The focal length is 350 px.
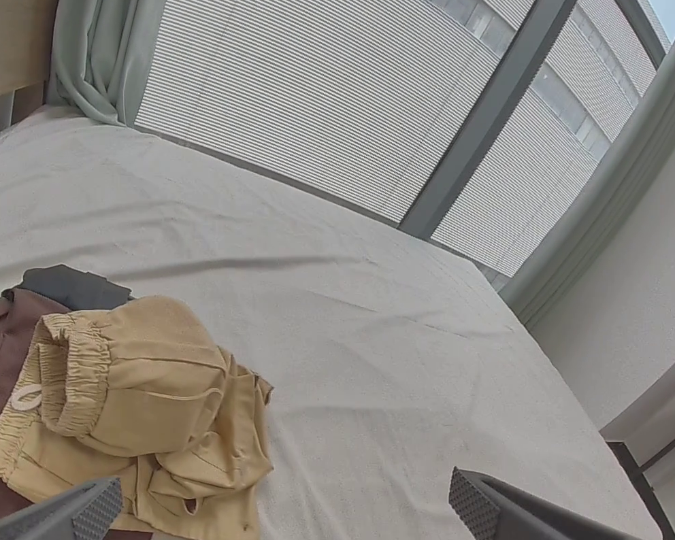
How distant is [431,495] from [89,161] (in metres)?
1.00

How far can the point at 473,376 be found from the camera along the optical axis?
2.704 ft

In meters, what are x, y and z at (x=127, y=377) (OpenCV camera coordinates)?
(-0.150, 0.076, 0.216)

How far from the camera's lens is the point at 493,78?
55.64 inches

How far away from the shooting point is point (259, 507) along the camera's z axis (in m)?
0.33

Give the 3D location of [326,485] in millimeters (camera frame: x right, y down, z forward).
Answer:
(-6, 273, 398)

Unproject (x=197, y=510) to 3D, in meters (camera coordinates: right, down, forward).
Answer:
(-0.131, 0.236, 0.277)

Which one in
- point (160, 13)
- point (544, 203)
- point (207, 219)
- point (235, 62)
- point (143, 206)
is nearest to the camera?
point (143, 206)

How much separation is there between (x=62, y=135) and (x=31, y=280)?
651 mm

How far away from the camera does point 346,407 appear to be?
20.70 inches

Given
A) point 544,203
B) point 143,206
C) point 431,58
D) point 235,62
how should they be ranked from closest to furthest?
point 143,206, point 235,62, point 431,58, point 544,203

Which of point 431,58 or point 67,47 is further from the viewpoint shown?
point 431,58

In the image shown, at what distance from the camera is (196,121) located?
1.16 metres

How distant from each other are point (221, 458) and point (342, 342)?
1.220 ft

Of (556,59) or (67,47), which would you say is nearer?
(67,47)

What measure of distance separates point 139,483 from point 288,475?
191 millimetres

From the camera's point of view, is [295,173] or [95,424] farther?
[295,173]

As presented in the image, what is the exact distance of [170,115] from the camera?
1114 millimetres

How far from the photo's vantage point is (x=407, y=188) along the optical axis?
1621mm

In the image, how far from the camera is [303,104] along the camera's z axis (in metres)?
1.26

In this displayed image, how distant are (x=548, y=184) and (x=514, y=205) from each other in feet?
0.73

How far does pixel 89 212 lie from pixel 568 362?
91.12 inches

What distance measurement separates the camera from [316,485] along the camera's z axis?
39.0 centimetres
